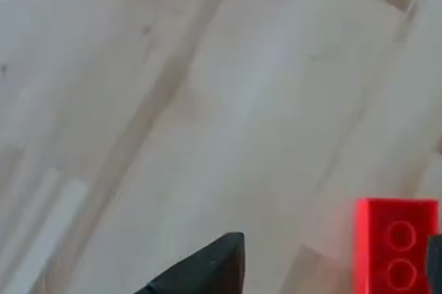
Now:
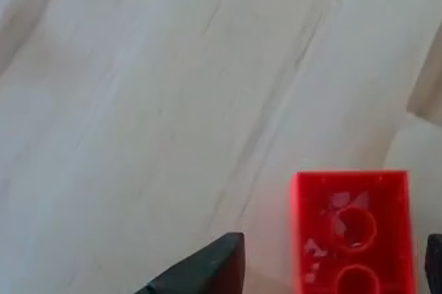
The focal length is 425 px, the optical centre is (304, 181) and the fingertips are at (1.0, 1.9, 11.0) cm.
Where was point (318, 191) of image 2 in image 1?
[378, 211]
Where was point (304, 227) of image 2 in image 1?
[373, 237]
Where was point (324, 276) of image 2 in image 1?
[380, 266]
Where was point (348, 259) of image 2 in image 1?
[396, 256]
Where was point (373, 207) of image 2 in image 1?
[414, 222]
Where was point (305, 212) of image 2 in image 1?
[369, 225]
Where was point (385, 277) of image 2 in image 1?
[419, 268]
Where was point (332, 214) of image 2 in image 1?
[387, 227]
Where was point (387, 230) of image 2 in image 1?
[423, 238]
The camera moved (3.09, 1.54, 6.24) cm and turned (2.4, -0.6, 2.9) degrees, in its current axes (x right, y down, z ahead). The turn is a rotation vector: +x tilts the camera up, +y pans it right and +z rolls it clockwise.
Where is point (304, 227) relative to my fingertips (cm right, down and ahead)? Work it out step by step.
Same point in image 1: (373, 237)
Lens distortion: small
Without the rotation = (373, 237) rotated by (-2.4, 0.6, -2.9) degrees = (381, 252)
Shift in x = 381 - 304 = 77 px
Pixels from centre = 381 - 304 = 77 px
Depth = (focal length * move right - pixels from centre * move ahead) / shift = (425 * 3.09 - 77 * 6.24) / 77 = (1313.25 - 480.48) / 77 = 832.77 / 77 = 10.8 cm
Right of the camera = (x - centre x) * depth / focal length = (304 - 304) * 10.8 / 425 = 0.0 cm
Down from the camera = (y - centre y) * depth / focal length = (227 - 181) * 10.8 / 425 = 1.2 cm
Offset = (right, down, depth) - fingertips = (0.0, 1.2, 10.8) - (1.0, 1.9, 11.0) = (-1.0, -0.7, -0.2) cm
Would closing now pinch that exact spot? yes
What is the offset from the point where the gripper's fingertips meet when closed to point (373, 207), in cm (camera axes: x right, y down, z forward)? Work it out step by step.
Same point in image 1: (414, 222)
Lens distortion: small
Without the rotation = (414, 222) rotated by (-2.4, 0.6, -2.9) degrees = (422, 234)
Shift in x = 422 - 373 = 49 px
Pixels from centre = 422 - 304 = 118 px
Depth = (focal length * move right - pixels from centre * move ahead) / shift = (425 * 3.09 - 118 * 6.24) / 49 = (1313.25 - 736.32) / 49 = 576.93 / 49 = 11.8 cm
Right of the camera = (x - centre x) * depth / focal length = (373 - 304) * 11.8 / 425 = 1.9 cm
Down from the camera = (y - centre y) * depth / focal length = (207 - 181) * 11.8 / 425 = 0.7 cm
Offset = (right, down, depth) - fingertips = (1.9, 0.7, 11.8) - (1.0, 1.9, 11.0) = (0.9, -1.2, 0.8) cm
Would closing now pinch that exact spot? maybe
